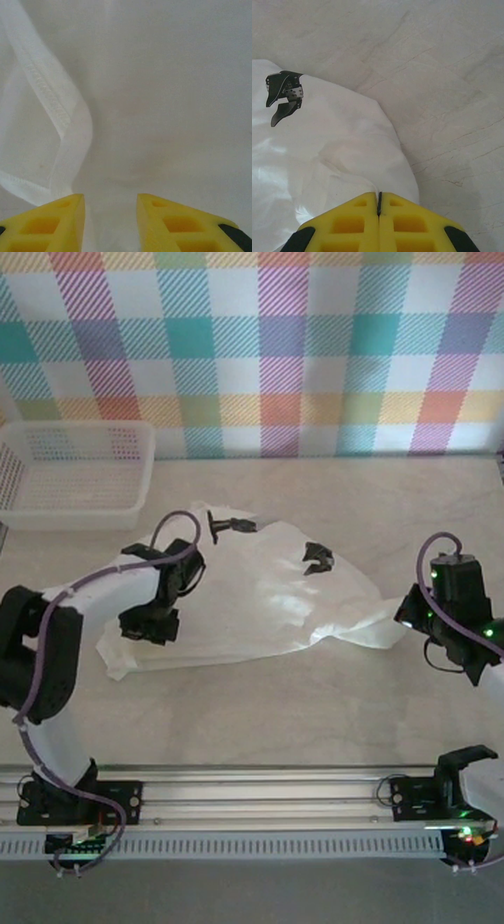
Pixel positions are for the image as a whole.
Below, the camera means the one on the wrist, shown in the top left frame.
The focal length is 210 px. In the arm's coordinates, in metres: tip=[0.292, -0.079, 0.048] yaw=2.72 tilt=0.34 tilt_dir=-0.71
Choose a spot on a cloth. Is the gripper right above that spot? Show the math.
Cloth: at (180, 105)
Going straight down, the gripper lands at: (128, 167)
Offset right in the image ≈ 0.025 m
Offset up in the image ≈ 0.041 m
Image right, in the arm's axes = (cos(yaw), sin(yaw)) = (cos(2.72), sin(2.72)) = (-0.912, 0.409)
Image up, in the arm's axes = (-sin(yaw), cos(yaw)) = (-0.409, -0.912)
Move = offset right · image right + offset up · image up = 0.025 · (-0.912, 0.409) + 0.041 · (-0.409, -0.912) = (-0.040, -0.027) m
Goal = tip + move = (0.292, -0.079) + (-0.040, -0.027) = (0.252, -0.106) m
Distance to move = √((-0.040)² + (-0.027)²) = 0.048 m
Lined up (within 0.02 m)? 0.048 ≥ 0.02, so no
